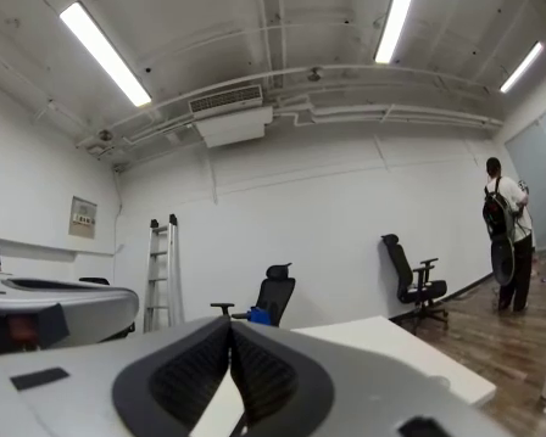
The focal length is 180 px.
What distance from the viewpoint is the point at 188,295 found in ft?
7.153

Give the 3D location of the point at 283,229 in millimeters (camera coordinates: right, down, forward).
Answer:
(140, 145, 2462)

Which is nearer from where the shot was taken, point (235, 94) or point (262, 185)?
point (235, 94)

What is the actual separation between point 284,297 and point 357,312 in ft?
4.305

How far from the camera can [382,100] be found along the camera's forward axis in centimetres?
280.7

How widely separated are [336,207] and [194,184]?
6.919 ft

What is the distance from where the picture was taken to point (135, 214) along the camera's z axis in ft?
8.000

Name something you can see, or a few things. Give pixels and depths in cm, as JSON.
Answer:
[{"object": "table", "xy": [378, 345], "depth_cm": 49.4}]

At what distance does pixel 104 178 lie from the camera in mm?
2177

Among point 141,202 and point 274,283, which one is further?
point 141,202

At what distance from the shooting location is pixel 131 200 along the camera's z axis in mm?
2504

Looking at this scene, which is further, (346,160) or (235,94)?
(346,160)

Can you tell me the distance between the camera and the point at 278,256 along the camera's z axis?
237.1 cm

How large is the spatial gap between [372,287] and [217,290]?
204.5cm

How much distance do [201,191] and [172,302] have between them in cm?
163.4

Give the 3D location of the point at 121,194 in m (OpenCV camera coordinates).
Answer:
(-2.658, -0.470, 2.535)

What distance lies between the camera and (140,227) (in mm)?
2388

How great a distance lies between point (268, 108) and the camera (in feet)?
6.959
